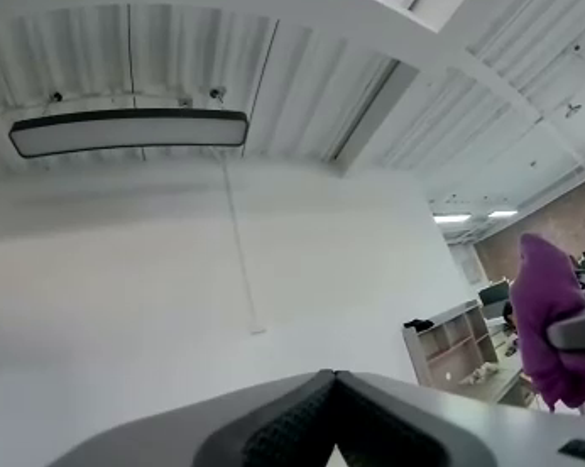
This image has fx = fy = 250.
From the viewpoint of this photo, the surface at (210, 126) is 3.9 ft away.
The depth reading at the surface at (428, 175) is 9.3 ft.
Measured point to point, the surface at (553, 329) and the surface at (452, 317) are 6.4 ft apart.
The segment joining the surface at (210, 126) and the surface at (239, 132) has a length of 0.5 ft.
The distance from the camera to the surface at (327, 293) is 5.3 ft.
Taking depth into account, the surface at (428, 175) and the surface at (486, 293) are 6.8 ft apart.
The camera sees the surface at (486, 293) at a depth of 10.2 ft.
